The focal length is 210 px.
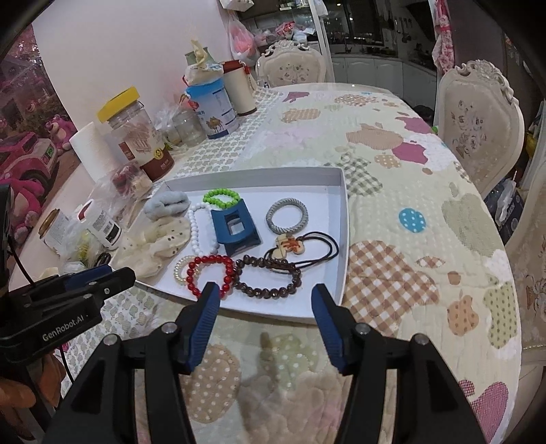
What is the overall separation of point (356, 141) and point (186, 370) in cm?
43.5

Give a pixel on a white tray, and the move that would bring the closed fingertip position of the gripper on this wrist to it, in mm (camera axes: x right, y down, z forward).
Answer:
(344, 239), offset (86, -30, 85)

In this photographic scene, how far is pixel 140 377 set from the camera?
183 mm

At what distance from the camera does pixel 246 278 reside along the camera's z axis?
238mm

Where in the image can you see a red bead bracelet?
(212, 273)

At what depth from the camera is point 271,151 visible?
40.5 centimetres

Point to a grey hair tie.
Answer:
(287, 216)

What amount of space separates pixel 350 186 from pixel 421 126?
0.334m

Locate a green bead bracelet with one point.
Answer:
(221, 199)

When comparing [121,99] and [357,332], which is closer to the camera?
[357,332]

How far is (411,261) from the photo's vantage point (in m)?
0.193

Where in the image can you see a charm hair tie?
(290, 248)

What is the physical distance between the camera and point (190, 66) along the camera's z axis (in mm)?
409

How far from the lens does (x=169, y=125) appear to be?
52.8 centimetres

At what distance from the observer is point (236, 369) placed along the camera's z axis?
176 millimetres

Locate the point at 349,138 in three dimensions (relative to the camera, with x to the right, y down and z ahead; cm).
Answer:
(17.7, -19.6, 37.2)

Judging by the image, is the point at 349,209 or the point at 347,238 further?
the point at 349,209

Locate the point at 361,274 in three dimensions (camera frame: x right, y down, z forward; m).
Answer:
(0.106, 0.043, 0.204)

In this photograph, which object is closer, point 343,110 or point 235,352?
point 235,352

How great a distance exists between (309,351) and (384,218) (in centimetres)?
18.7

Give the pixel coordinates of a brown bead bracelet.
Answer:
(270, 277)

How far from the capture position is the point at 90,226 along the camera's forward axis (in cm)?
30.0

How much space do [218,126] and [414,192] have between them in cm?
48.9
